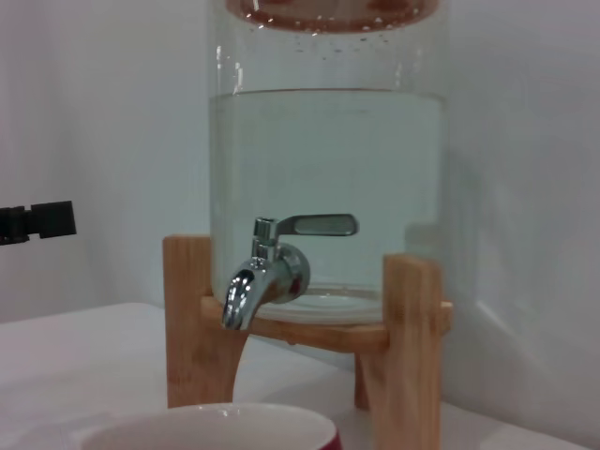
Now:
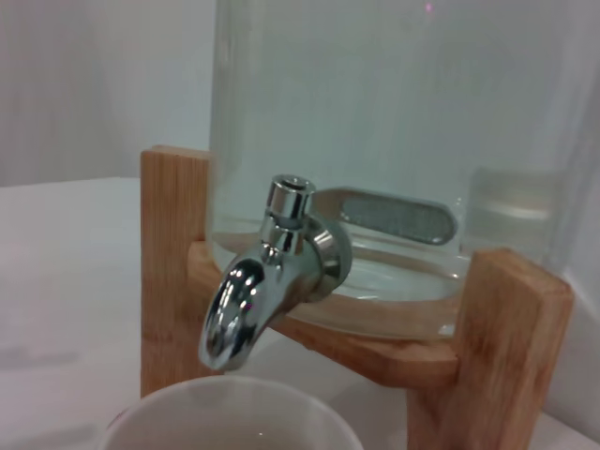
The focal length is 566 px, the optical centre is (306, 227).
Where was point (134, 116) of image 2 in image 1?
[133, 250]
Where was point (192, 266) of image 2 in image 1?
[204, 310]
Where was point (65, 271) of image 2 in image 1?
[90, 369]
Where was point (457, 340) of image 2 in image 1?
[384, 318]
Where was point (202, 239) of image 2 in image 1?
[210, 293]
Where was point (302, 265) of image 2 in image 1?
[278, 271]
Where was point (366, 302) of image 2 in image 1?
[323, 302]
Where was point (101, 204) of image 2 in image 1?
[110, 323]
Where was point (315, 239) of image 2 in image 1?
[285, 258]
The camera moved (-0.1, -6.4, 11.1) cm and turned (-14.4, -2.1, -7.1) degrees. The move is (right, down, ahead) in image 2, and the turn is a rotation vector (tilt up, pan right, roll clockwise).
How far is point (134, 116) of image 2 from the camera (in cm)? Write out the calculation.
In image 1: (133, 250)
Lens distortion: small
Corrected for the turn = (133, 250) rotated by (14.4, 2.1, 7.1) degrees = (159, 86)
Disparity in y = 86 − 116 = -30 px
Pixels from centre = 86 − 227 = -141 px
Depth = (focal length × move down − pixels from centre × move ahead) / disparity = (566 × (-6.4) − (-141) × 11.1) / (-30) = (-3622.4 − (-1565.1)) / (-30) = -2057.3 / (-30) = 68.6 cm
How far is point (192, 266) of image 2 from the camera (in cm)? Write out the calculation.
In image 1: (204, 310)
Lens distortion: small
Corrected for the turn = (204, 310) rotated by (14.4, 2.1, 7.1) degrees = (225, 155)
Disparity in y = 155 − 266 = -111 px
Pixels from centre = 155 − 227 = -72 px
Depth = (focal length × move down − pixels from centre × move ahead) / disparity = (566 × (-6.4) − (-72) × 11.1) / (-111) = (-3622.4 − (-799.2)) / (-111) = -2823.2 / (-111) = 25.4 cm
